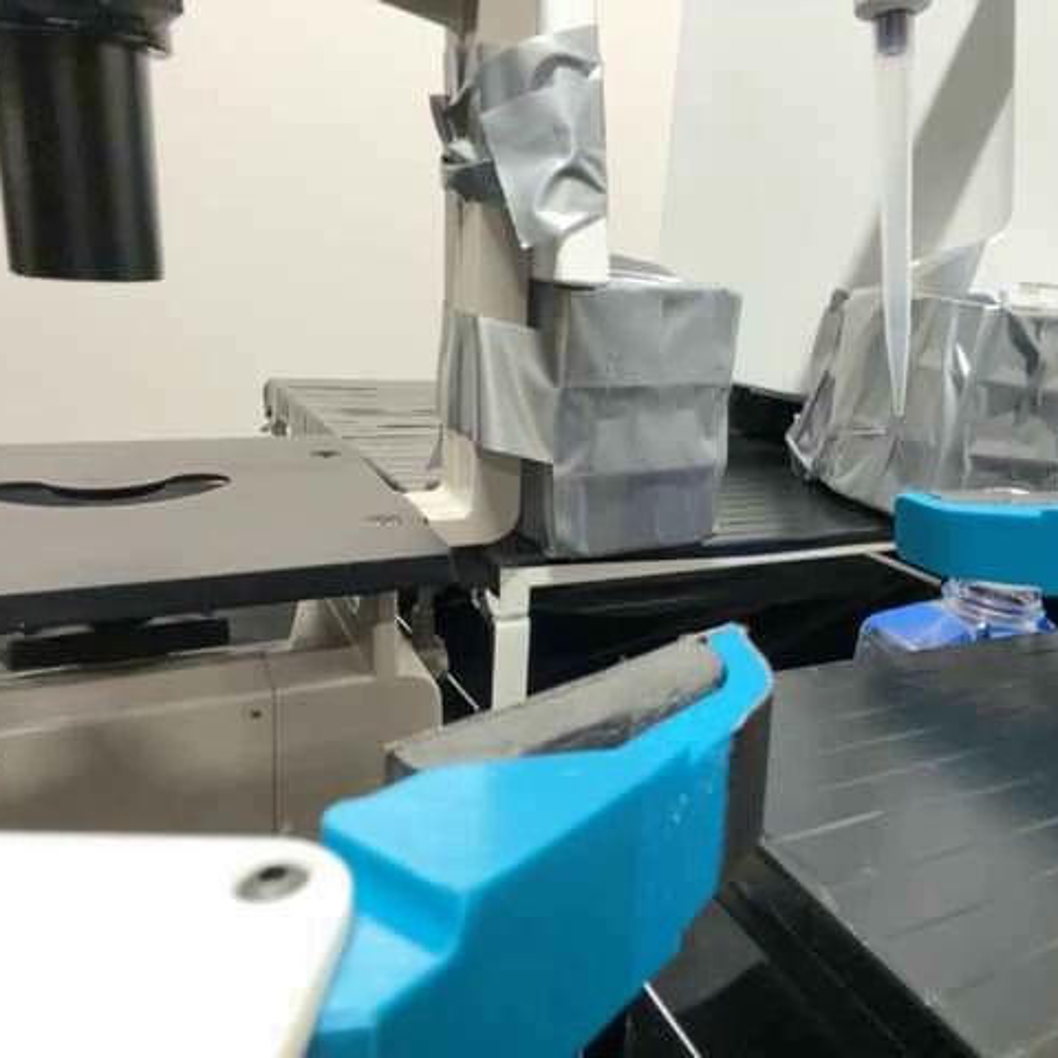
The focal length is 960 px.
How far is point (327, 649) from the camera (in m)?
0.374
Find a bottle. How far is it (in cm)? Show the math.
Location: (973, 611)
Edges: (863, 626), (1042, 600)
Span in the image = sqrt((1042 - 863)^2 + (626 - 600)^2) = 181 px
Real span: about 7.1 cm
Depth = focal length * real span / span in the image = 960 * 7.1 / 181 = 37.7 cm
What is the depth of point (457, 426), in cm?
38.9
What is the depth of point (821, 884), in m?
0.206
